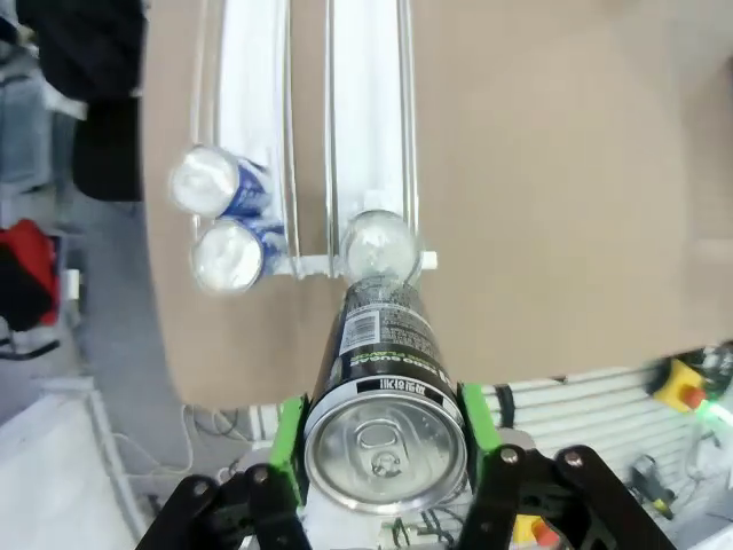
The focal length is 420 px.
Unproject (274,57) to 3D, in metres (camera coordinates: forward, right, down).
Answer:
(0.375, -0.096, -0.228)

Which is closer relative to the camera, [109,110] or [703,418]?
[703,418]

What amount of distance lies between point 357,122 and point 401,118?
4.3cm

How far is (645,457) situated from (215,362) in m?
0.77

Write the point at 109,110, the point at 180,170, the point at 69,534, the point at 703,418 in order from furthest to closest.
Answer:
the point at 69,534, the point at 109,110, the point at 703,418, the point at 180,170

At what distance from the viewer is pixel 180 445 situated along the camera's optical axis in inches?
55.44

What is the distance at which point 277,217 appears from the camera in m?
0.40

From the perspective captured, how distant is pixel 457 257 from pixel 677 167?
321mm

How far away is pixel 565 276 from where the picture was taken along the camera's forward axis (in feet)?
1.41

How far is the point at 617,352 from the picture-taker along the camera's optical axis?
0.45 metres

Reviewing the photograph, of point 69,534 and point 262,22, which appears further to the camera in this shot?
point 69,534

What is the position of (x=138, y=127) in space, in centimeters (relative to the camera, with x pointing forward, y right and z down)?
(83.3, -54.3, -36.3)

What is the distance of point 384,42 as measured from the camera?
14.77 inches

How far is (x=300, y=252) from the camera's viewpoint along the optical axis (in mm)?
414

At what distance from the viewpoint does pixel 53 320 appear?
114.6 centimetres

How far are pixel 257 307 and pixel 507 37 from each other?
0.40 meters

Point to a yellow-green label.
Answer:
(395, 356)

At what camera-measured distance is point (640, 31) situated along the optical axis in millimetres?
376
